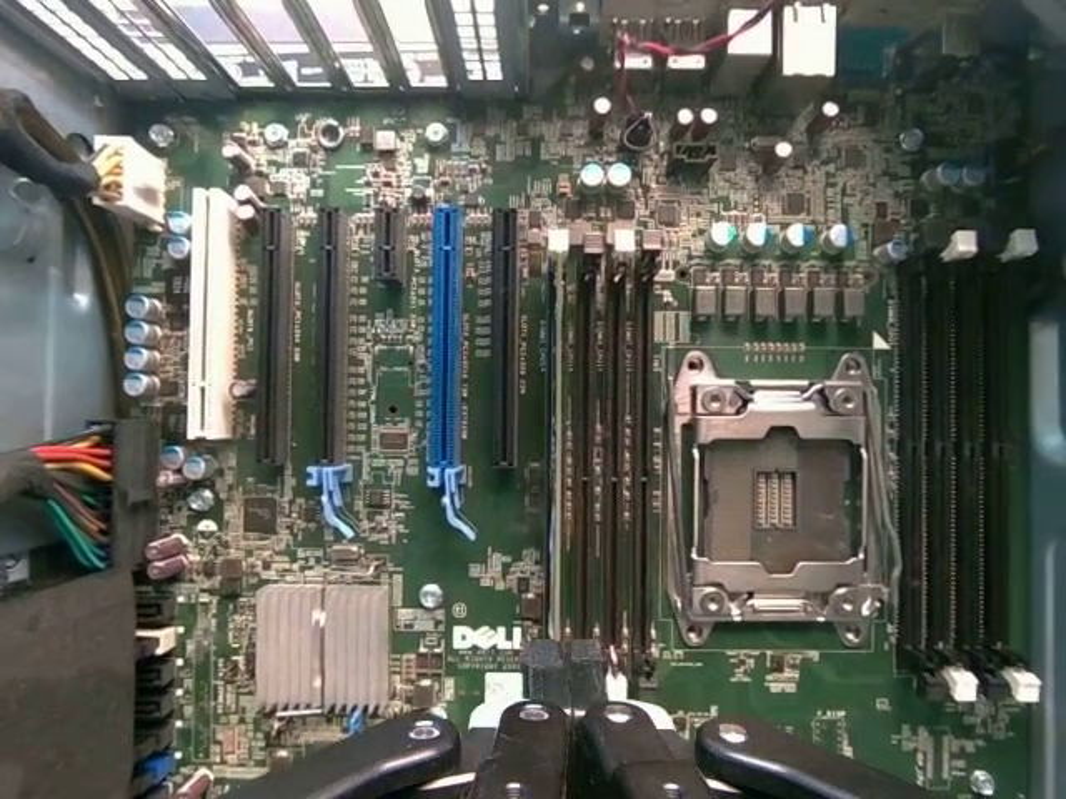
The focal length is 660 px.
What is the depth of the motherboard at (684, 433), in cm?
23.6
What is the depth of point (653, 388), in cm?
23.4
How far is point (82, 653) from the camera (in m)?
0.186
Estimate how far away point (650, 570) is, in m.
0.231
